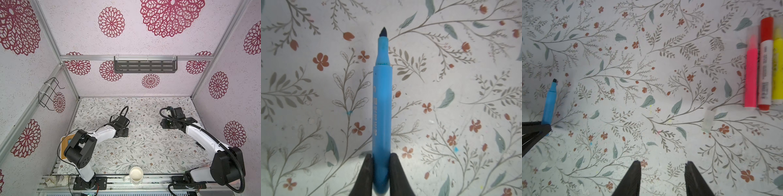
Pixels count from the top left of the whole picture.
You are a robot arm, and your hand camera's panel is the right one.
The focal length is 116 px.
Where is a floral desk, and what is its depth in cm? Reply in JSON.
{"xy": [660, 54], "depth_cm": 24.6}
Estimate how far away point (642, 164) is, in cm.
23.1
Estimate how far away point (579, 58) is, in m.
0.294
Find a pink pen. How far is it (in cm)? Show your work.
Position in the image: (751, 75)
Edges: (750, 107), (753, 26)
Size in the image = sqrt((753 - 750)^2 + (107 - 26)^2) = 81 px
Real size: about 14.0 cm
Depth = focal length * real size / size in the image = 116 * 14.0 / 81 = 20.0 cm
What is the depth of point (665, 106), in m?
0.232
